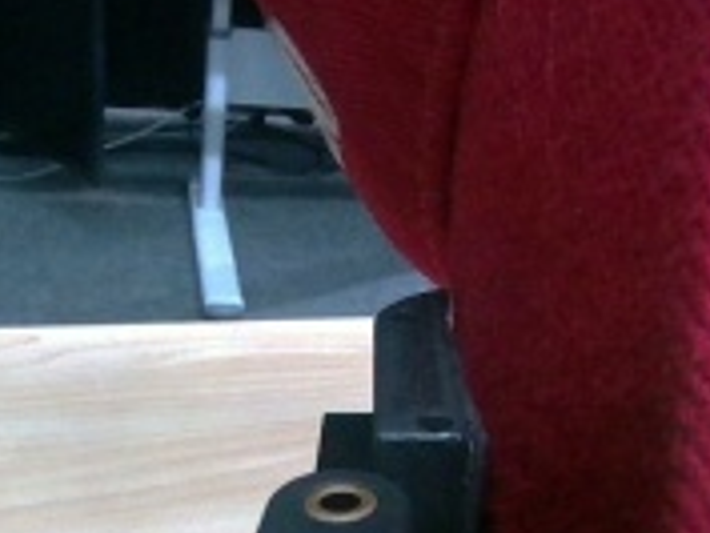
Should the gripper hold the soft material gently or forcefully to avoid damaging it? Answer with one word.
Gently
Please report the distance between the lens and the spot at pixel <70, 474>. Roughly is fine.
0.4 m
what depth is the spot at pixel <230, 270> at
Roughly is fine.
1.6 m
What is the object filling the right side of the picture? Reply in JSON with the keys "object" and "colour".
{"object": "fabric", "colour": "red"}
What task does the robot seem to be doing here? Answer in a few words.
Handling a piece of cloth
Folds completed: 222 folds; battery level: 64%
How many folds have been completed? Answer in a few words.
222 folds
